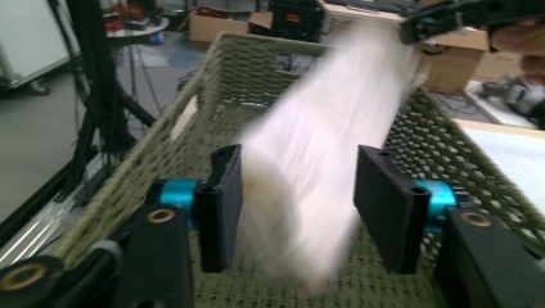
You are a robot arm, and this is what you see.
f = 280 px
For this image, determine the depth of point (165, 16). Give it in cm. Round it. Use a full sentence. The camera sees point (165, 16) at a depth of 273 centimetres.
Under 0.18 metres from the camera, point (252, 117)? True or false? false
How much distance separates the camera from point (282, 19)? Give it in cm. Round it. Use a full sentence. The distance from the camera to point (282, 19) is 261 centimetres.
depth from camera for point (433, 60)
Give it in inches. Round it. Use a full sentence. The estimated depth of point (433, 60) from the camera is 88 inches.
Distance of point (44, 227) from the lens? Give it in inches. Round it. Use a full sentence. The range from the camera to point (44, 227) is 36 inches.
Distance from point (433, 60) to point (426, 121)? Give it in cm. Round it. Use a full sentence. A string stretched from point (426, 121) to point (433, 60) would measure 235 centimetres.
